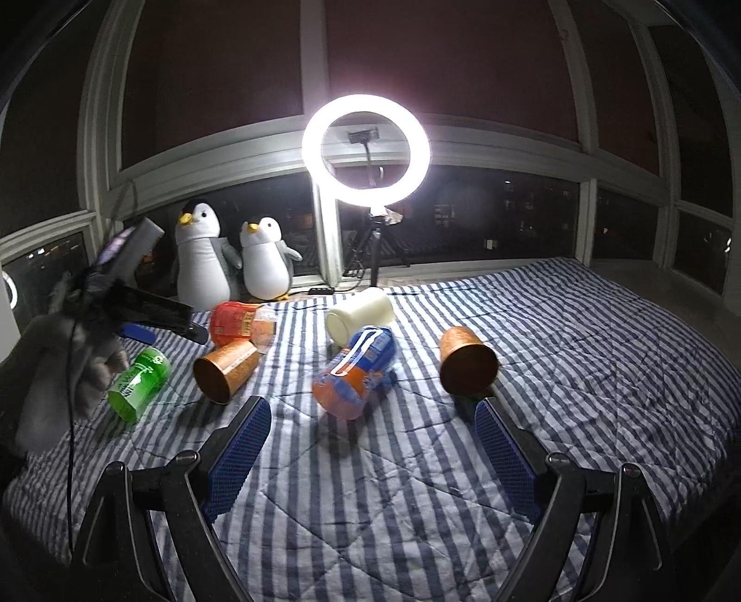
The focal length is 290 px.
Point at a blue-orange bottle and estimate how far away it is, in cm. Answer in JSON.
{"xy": [343, 387], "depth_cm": 28.7}
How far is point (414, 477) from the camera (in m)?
0.23
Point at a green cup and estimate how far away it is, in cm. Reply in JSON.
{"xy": [147, 375], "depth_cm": 32.0}
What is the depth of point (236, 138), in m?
0.54
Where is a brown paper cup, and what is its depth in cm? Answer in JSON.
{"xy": [220, 373], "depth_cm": 33.5}
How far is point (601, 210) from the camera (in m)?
0.76
